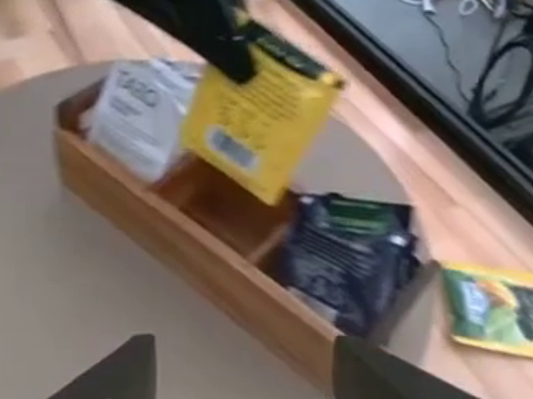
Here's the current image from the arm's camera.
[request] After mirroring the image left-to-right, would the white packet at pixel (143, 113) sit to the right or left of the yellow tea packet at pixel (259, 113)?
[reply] Right
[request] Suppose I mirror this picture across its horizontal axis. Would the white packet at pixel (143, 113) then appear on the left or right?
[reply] Left
